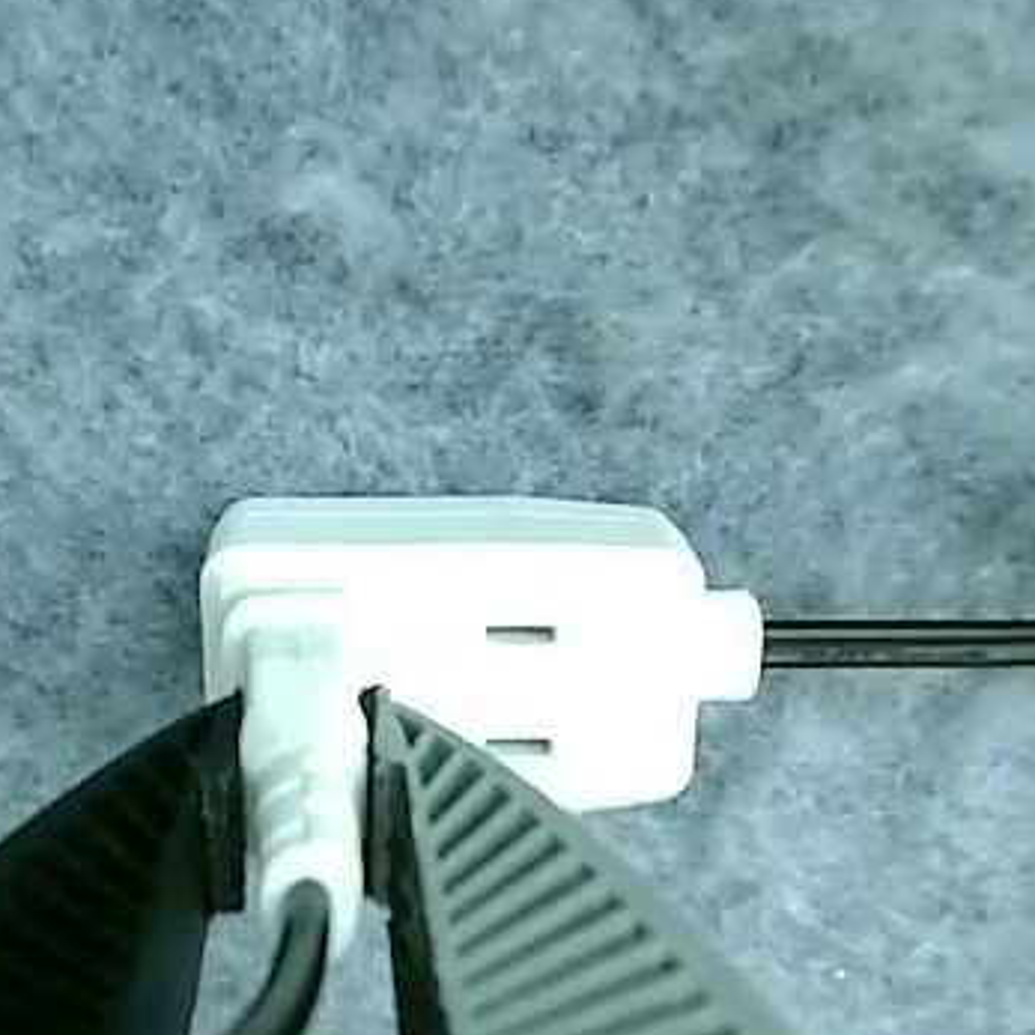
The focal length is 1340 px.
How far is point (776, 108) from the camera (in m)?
0.128
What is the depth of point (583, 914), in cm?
9.7
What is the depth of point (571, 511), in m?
0.139
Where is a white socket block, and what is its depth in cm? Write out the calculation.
Position in the image: (553, 627)
Endpoints: (203, 620), (758, 673)
Size in the image = √((758 − 203)² + (673 − 620)²) = 558 px
True size ≈ 5.4 cm
Distance = focal length × true size / size in the image = 1340 × 5.4 / 558 = 13.0 cm
